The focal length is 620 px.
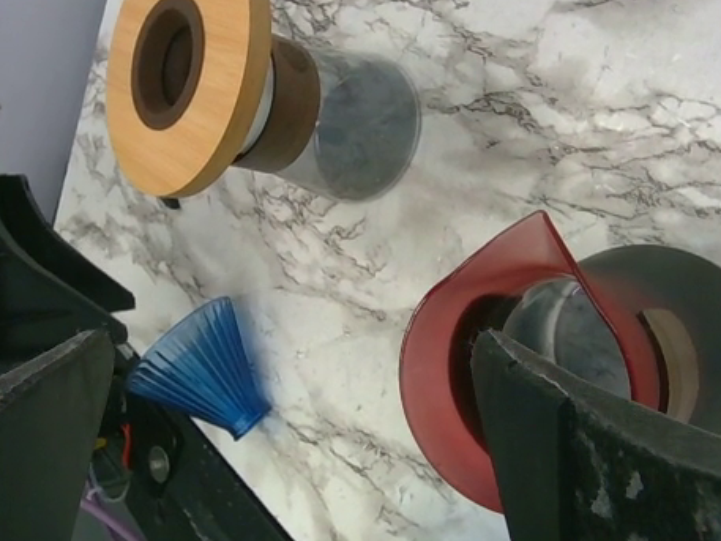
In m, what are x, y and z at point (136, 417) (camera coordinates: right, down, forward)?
(-0.200, 0.131, 0.538)

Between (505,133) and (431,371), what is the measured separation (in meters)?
0.166

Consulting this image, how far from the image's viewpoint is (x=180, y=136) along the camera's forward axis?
0.262 metres

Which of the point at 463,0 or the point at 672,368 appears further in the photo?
the point at 463,0

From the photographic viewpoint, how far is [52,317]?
0.343m

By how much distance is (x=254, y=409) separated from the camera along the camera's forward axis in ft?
1.380

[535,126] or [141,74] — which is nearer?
[141,74]

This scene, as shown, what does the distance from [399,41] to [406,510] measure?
273mm

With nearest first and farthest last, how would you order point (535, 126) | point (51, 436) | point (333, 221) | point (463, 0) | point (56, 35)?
point (51, 436) → point (535, 126) → point (463, 0) → point (333, 221) → point (56, 35)

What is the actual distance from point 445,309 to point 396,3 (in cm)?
24.4

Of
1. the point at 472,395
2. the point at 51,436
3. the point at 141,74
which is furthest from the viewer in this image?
the point at 141,74

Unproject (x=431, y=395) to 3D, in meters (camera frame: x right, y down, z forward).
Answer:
(0.022, 0.040, 0.201)

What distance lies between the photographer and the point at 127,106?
0.293 m

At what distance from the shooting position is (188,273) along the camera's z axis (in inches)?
19.85

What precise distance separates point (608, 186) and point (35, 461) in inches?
10.25

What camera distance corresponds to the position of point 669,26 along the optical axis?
27.3 cm

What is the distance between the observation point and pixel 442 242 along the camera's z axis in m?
0.346

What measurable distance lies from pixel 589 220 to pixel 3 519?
10.46 inches

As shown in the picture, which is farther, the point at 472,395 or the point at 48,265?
the point at 48,265

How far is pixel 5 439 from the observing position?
3.75 inches

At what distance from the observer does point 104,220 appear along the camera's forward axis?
599 mm

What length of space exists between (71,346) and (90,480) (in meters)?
0.551

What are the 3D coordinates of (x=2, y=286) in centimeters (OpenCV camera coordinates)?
(-19.9, 0.9, 32.8)
